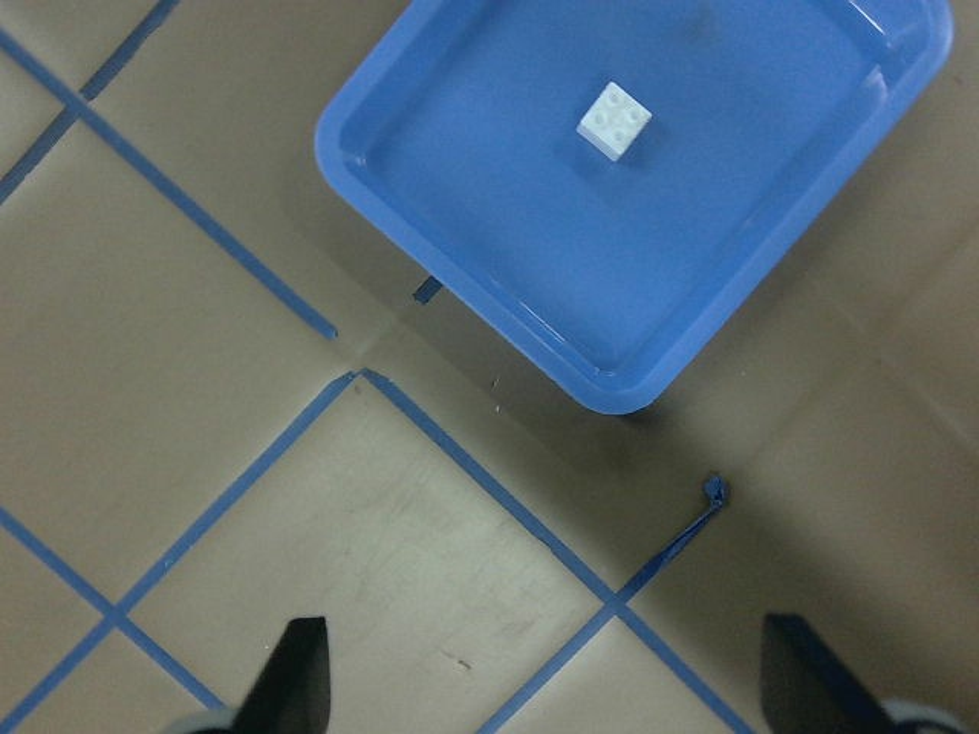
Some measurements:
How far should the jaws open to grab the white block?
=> Roughly 34 mm.
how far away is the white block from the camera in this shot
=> Roughly 459 mm.
